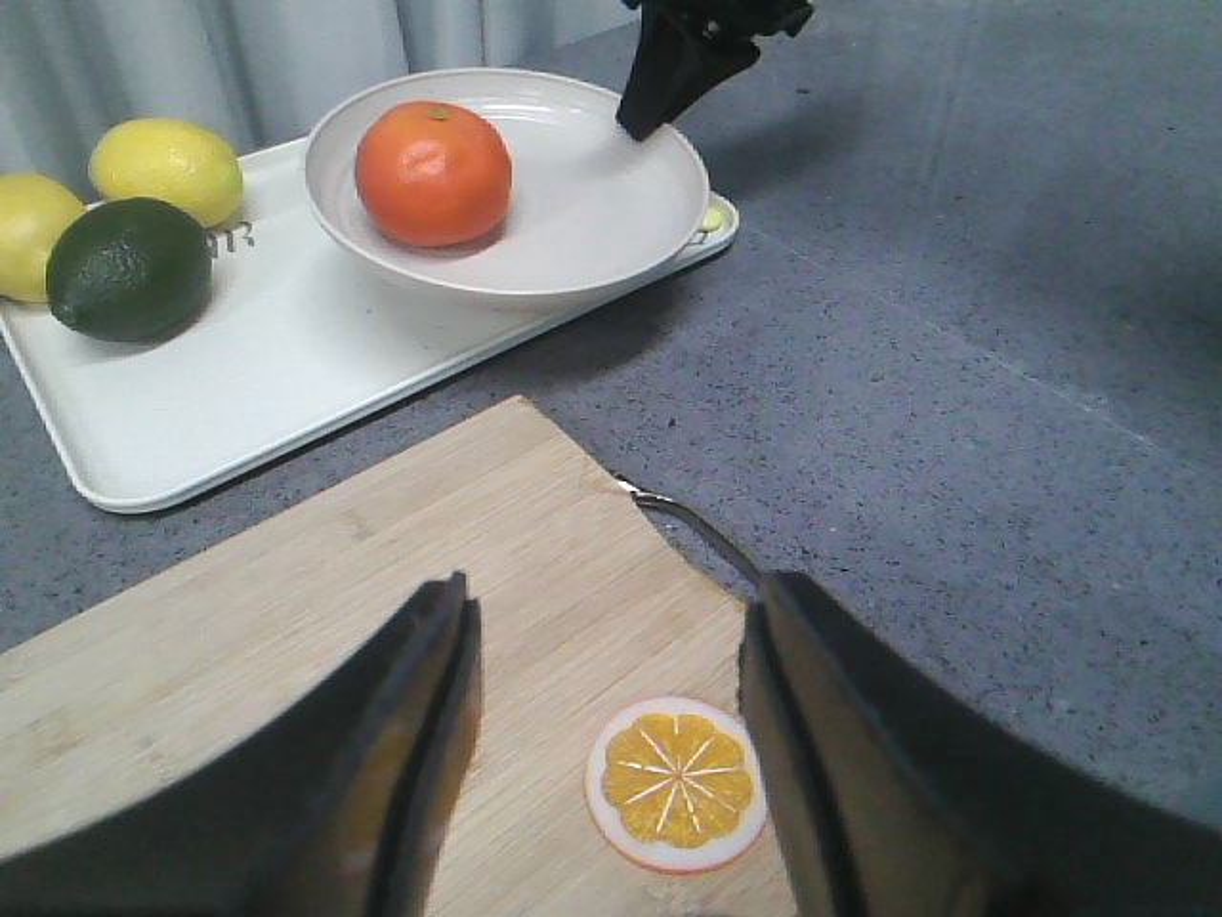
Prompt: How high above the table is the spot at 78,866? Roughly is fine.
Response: Its height is 0.24 metres.

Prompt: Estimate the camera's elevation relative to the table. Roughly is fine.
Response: It's 0.31 metres up.

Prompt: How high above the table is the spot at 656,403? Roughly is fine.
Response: It's 0.00 metres up.

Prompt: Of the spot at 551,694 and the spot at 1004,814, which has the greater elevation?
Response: The spot at 1004,814 is higher.

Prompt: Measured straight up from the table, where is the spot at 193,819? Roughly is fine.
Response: Its height is 0.24 metres.

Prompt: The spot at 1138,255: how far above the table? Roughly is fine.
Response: Its height is 0.00 metres.

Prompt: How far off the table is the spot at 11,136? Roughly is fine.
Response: Its height is 0.05 metres.

